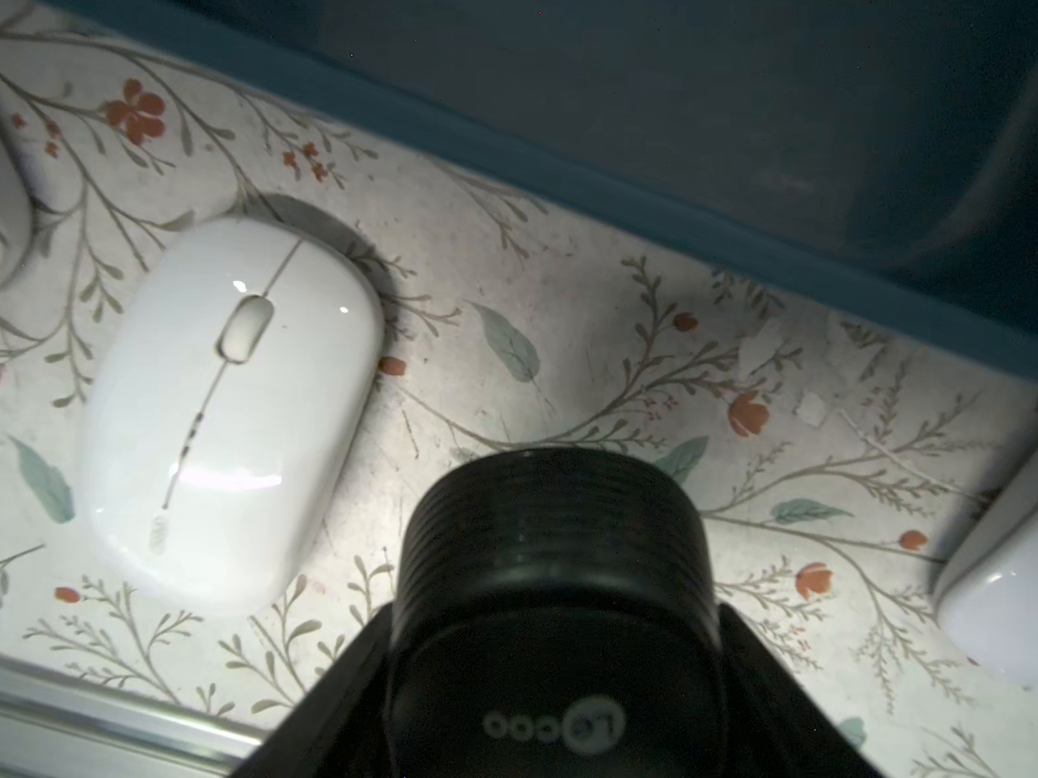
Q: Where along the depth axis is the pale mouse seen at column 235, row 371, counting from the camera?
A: 10.6 centimeters
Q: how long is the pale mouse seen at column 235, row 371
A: 9.2 centimeters
